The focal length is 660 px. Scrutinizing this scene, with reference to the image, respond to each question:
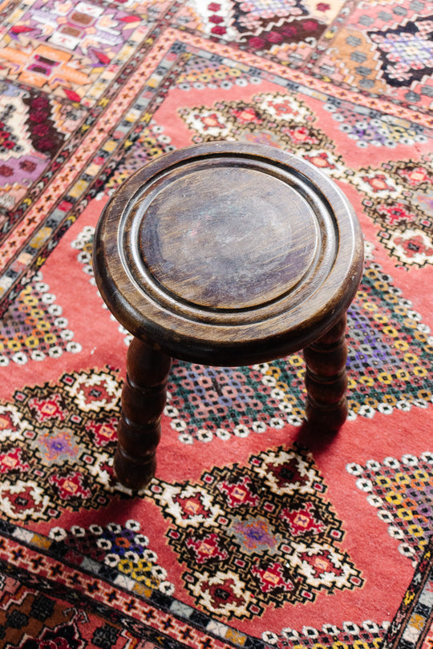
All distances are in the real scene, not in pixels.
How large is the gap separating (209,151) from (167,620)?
0.75 meters

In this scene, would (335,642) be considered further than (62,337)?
No

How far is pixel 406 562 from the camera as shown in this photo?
1123mm

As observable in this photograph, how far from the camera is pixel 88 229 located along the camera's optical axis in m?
1.52

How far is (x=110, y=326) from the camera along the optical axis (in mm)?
1382

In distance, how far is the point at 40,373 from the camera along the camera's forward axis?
1.31 meters

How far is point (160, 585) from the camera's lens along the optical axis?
1.09 metres

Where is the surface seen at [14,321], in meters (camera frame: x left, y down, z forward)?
(0.42, -0.01, 1.38)

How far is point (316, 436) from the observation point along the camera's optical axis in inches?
49.6

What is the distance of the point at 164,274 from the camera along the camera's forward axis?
0.87 m

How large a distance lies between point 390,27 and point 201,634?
1828mm

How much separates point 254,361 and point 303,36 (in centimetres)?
151

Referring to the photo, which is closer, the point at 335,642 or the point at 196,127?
the point at 335,642

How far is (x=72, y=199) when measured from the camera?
5.16ft

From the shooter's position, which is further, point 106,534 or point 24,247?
point 24,247

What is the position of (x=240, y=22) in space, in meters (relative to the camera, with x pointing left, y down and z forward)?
(-0.07, -0.94, 2.03)

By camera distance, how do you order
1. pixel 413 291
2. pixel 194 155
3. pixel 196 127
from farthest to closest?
pixel 196 127 → pixel 413 291 → pixel 194 155

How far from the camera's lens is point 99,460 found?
3.99ft

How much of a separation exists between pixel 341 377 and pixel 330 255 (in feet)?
1.03

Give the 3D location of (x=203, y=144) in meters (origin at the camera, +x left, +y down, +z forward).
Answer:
(0.02, -0.28, 1.03)

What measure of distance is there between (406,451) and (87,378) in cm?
64

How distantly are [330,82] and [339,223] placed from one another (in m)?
1.11

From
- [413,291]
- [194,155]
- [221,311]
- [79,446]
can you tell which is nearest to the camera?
[221,311]
